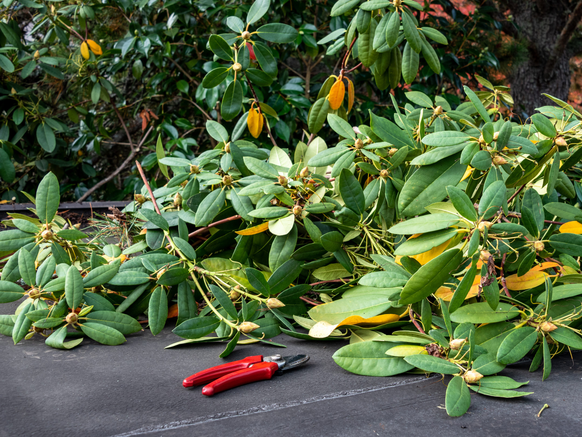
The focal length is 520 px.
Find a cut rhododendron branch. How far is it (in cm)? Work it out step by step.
Pixel: (214, 225)
Edge pixels: (189, 235), (239, 215)
Apparent size = √((239 − 189)² + (235 − 215)²) = 54 px
Actual size ≈ 10.6 cm
Depth = focal length × actual size ÷ apparent size = 520 × 10.6 ÷ 54 = 102.1 cm
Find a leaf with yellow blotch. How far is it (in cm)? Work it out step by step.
Pixel: (352, 321)
Edge pixels: (309, 331), (399, 316)
Apparent size = √((399 − 309)² + (331 − 316)²) = 91 px
Actual size ≈ 15.5 cm
Depth = focal length × actual size ÷ apparent size = 520 × 15.5 ÷ 91 = 88.6 cm
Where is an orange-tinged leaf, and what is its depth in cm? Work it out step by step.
Pixel: (369, 320)
Edge pixels: (336, 325), (400, 318)
Apparent size = √((400 − 336)² + (325 − 318)²) = 64 px
Actual size ≈ 11.1 cm
Depth = focal length × actual size ÷ apparent size = 520 × 11.1 ÷ 64 = 90.2 cm
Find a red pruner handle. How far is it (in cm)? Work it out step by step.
Pixel: (219, 371)
Edge pixels: (182, 384), (263, 356)
Apparent size = √((263 − 182)² + (384 − 356)²) = 86 px
Actual size ≈ 12.3 cm
Depth = focal length × actual size ÷ apparent size = 520 × 12.3 ÷ 86 = 74.4 cm
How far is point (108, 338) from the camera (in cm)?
87.4
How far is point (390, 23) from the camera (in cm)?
105.4
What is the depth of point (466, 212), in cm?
71.8
